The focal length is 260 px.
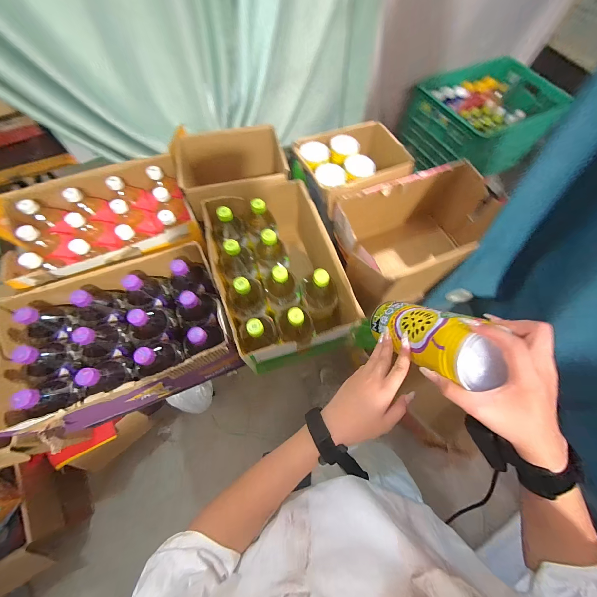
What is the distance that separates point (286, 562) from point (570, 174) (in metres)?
0.743

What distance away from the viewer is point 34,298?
0.510 m

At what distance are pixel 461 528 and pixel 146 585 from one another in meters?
1.315

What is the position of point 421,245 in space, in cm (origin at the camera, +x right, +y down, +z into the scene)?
(39.5, -17.1, 82.3)

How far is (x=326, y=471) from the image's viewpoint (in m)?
0.439

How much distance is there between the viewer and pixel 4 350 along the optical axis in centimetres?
48.2

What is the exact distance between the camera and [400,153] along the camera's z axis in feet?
2.297

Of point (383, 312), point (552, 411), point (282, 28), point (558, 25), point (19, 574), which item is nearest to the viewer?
point (552, 411)

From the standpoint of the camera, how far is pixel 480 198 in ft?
2.286

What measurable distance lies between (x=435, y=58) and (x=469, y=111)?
0.284 m

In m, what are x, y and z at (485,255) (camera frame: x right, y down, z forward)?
(0.449, -0.103, 0.613)

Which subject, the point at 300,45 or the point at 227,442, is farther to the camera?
the point at 227,442

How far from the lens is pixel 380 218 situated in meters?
0.866

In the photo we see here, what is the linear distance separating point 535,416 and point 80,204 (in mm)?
916

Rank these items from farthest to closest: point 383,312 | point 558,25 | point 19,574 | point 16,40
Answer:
point 558,25
point 19,574
point 16,40
point 383,312

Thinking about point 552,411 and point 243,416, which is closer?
point 552,411

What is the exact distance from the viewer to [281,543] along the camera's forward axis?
0.274 meters

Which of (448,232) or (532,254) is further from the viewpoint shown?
(448,232)

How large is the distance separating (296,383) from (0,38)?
1.449 meters

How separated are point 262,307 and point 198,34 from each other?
770mm

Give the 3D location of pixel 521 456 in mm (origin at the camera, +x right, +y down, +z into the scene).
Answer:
(229, 162, 262)

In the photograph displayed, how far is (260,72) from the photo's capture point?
828mm

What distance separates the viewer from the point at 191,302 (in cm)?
51.8
